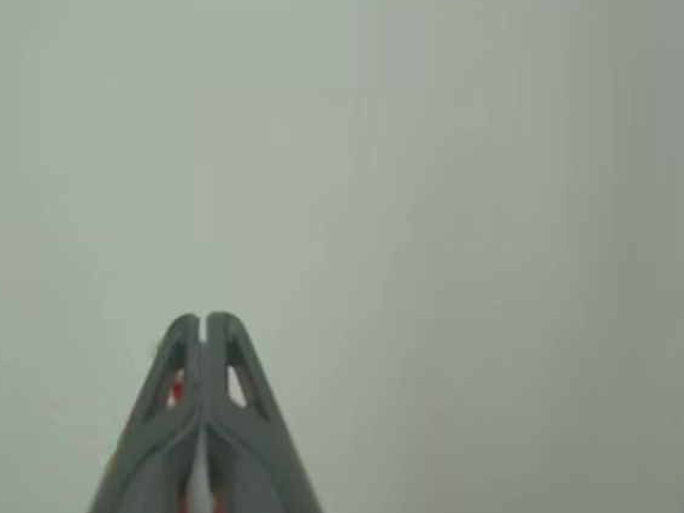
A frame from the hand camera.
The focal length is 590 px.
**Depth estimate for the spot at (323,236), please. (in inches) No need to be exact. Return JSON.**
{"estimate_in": 25}

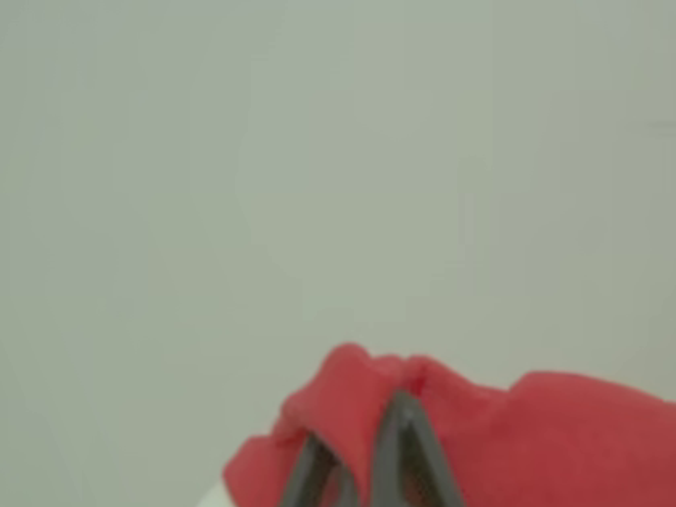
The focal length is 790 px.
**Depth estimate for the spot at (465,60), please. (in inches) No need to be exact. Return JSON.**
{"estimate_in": 20}

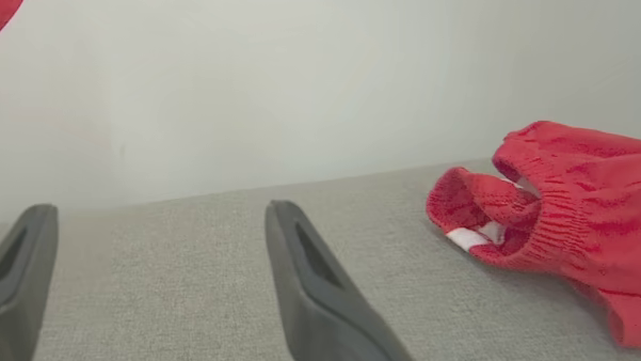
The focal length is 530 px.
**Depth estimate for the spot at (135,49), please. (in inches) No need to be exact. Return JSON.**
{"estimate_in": 21}

